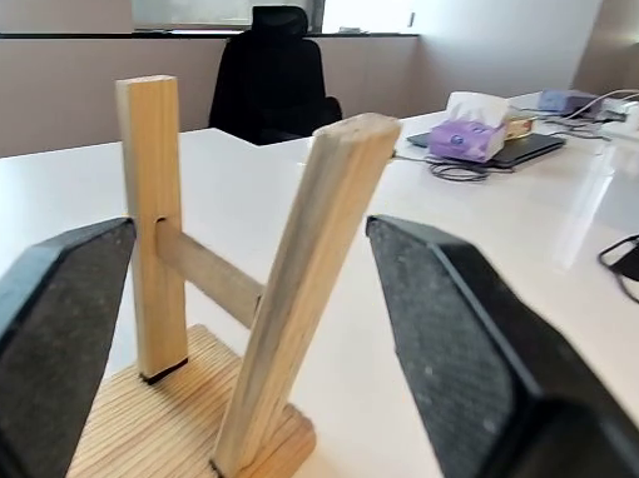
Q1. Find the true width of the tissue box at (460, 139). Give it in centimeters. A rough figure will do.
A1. Probably around 8 centimeters.

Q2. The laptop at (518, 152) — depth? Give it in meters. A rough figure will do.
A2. 0.80 meters from the camera.

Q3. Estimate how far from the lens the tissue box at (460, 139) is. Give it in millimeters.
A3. Close to 756 millimeters.

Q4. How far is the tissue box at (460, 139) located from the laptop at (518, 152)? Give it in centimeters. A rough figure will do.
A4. Best guess: 15 centimeters.

